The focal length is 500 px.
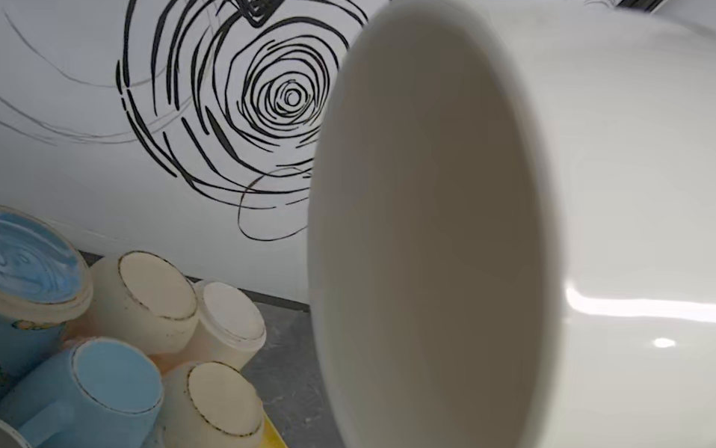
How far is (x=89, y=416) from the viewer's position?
0.301m

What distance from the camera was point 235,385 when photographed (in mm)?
407

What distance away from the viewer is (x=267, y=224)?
0.693 metres

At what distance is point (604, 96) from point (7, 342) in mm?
343

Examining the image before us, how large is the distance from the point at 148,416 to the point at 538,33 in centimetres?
32.3

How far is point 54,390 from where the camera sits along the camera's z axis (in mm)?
304

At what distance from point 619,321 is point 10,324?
33.2cm

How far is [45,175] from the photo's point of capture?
0.518 metres

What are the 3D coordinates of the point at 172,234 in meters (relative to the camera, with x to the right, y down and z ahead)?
(-0.210, 0.017, 0.628)

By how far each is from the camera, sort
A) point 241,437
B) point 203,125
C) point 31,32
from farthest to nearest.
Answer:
point 203,125, point 31,32, point 241,437

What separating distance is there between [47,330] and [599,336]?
33.8 cm

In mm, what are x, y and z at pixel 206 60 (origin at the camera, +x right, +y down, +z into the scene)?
(-134, -135, 522)

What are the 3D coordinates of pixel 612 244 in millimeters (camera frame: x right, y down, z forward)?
(32, 2, 59)

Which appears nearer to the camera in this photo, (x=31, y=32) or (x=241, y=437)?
(x=241, y=437)

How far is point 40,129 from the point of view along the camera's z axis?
1.618 ft

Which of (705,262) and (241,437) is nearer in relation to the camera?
(705,262)

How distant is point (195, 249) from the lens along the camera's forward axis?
2.160 feet

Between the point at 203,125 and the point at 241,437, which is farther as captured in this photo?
the point at 203,125

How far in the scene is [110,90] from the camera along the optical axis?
0.500m

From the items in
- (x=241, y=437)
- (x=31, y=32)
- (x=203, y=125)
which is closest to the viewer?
(x=241, y=437)

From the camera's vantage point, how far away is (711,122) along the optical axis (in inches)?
2.71

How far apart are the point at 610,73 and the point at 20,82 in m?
0.499

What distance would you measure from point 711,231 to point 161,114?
532 millimetres
